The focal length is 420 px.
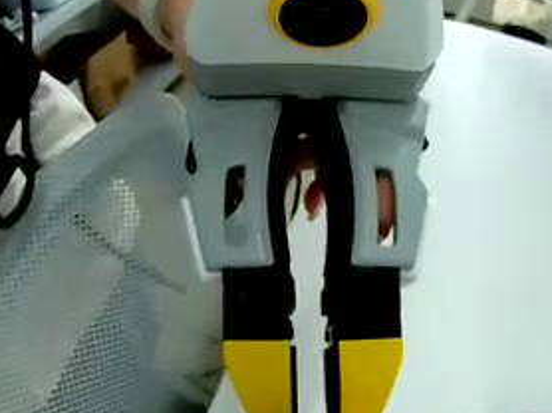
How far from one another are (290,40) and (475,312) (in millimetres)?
266

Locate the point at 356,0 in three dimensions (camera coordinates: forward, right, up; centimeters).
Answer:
(9.7, 1.9, 5.3)

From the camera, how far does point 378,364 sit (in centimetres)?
12.1

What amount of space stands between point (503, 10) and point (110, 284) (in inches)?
135.64

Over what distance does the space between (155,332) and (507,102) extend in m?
0.50

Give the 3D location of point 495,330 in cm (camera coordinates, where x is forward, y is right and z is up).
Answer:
(27.7, 16.6, -9.0)

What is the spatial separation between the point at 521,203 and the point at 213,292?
0.993 ft

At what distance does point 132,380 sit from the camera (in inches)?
10.31

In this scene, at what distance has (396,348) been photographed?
122 millimetres

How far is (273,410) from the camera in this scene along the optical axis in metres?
0.12

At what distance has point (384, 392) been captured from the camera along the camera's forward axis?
0.389 ft

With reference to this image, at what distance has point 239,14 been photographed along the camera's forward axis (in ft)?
0.34

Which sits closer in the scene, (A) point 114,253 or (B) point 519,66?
(A) point 114,253

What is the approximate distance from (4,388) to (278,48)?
22.4 cm

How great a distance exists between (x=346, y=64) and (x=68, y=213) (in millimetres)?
194

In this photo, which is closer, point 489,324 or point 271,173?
point 271,173

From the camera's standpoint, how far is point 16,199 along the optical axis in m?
0.20

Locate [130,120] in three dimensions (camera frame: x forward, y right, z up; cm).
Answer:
(25.4, -9.2, 5.7)

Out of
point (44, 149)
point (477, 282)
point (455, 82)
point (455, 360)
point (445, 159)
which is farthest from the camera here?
point (455, 82)

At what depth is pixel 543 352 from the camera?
0.26 meters

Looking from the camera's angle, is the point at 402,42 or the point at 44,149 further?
the point at 44,149

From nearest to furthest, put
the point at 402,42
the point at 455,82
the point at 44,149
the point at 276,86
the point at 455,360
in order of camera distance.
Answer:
the point at 402,42
the point at 276,86
the point at 44,149
the point at 455,360
the point at 455,82

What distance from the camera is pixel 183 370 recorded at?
303 mm
